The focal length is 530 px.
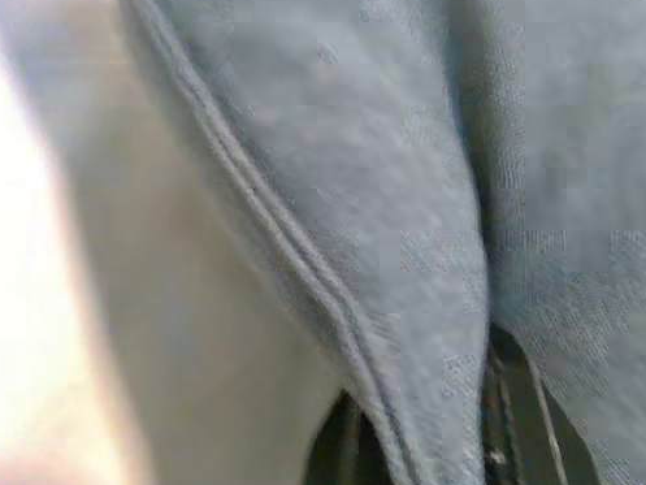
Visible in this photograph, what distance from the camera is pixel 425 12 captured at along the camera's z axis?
11.0 centimetres

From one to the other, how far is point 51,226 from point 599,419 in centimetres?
17.7

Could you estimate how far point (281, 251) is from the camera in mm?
78

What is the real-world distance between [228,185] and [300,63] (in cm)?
2.4

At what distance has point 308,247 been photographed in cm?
7.5

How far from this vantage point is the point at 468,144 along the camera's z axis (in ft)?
0.354

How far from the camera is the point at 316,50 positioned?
3.57 inches

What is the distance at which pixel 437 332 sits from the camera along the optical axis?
0.234 ft

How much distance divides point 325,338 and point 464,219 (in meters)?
0.034

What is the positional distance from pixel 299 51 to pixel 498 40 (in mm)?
47

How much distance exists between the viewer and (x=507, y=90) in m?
0.108

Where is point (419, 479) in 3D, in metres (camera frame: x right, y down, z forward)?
(0.011, 0.028, 0.062)

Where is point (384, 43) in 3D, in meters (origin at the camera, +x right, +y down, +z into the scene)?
(0.012, -0.037, 0.099)

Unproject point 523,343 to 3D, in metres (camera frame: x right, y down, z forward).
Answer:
(0.038, 0.019, 0.097)

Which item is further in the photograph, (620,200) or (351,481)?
(620,200)

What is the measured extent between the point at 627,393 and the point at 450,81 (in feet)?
0.224

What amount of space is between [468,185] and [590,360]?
3.9 cm

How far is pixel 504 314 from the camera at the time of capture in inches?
3.96

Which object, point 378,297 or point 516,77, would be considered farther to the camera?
point 516,77

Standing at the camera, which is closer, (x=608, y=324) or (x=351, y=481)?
(x=351, y=481)

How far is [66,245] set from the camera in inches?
7.32
